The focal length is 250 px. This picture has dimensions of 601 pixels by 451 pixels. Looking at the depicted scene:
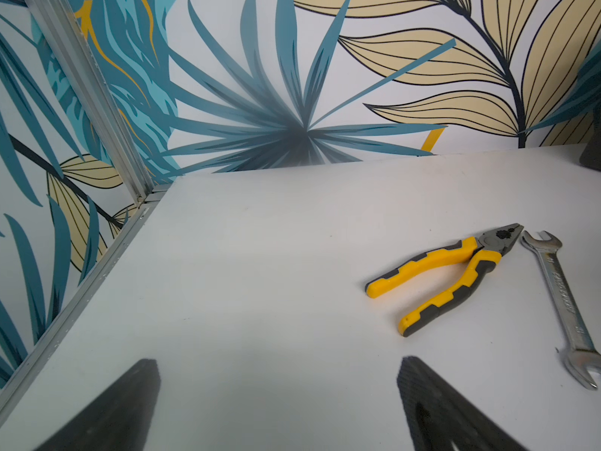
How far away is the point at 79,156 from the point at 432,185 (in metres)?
0.511

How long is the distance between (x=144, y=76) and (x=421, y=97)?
1.378 ft

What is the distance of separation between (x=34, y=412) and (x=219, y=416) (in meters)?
0.150

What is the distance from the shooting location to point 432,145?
0.441m

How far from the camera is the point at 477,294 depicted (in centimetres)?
23.9

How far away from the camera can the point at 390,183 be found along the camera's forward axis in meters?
0.378

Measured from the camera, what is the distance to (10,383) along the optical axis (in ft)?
0.779

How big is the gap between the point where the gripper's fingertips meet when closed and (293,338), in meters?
0.126

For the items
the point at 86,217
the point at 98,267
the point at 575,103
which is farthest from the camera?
the point at 575,103

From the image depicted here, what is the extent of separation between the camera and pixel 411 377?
9.1 cm

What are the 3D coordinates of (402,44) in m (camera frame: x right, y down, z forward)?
(0.137, -0.231, 0.357)

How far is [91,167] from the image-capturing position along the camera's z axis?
1.192ft

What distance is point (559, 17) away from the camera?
1.156 ft

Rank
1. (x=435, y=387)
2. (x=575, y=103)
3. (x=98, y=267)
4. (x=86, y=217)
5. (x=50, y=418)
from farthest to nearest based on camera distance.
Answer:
(x=575, y=103), (x=86, y=217), (x=98, y=267), (x=50, y=418), (x=435, y=387)

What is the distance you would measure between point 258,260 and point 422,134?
1.098 feet

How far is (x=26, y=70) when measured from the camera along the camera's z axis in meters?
0.276

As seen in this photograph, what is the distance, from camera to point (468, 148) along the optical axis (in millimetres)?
447

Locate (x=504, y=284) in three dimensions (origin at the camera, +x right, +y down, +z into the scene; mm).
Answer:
(182, 50, 245)

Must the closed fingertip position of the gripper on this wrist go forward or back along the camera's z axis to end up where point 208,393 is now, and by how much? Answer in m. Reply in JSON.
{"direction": "forward", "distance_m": 0.091}

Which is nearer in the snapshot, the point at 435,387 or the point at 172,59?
the point at 435,387

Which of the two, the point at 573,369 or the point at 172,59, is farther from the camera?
the point at 172,59

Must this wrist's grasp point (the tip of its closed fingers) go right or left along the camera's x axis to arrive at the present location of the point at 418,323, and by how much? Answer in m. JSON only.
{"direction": "right", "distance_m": 0.100}

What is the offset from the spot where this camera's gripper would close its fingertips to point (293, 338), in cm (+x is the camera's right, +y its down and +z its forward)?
(0.2, 4.0, 12.0)

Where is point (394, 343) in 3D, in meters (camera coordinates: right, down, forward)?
(0.074, 0.088, 0.209)

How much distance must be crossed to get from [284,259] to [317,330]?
0.085 m

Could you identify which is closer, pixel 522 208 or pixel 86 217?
pixel 522 208

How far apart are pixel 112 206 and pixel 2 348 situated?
0.734 feet
